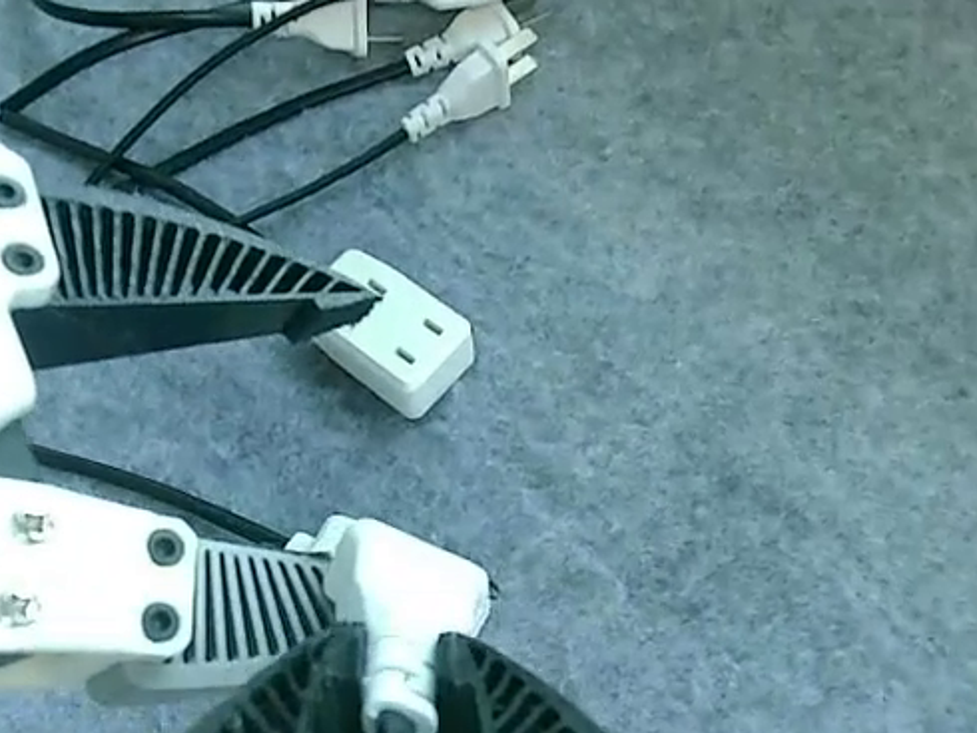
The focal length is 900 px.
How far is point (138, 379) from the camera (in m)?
0.27
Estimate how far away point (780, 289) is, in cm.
26.8
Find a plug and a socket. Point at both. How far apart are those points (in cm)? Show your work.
Plug: at (401, 584), depth ≈ 13.1 cm
Socket: at (393, 351), depth ≈ 24.7 cm
Offset across the image ≈ 5.2 cm
Depth offset = 24.7 - 13.1 = 11.6 cm
Total distance = √(offset across the image² + depth offset²) = √(5.2² + 11.6²) = 12.7 cm
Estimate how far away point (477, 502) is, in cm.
24.9
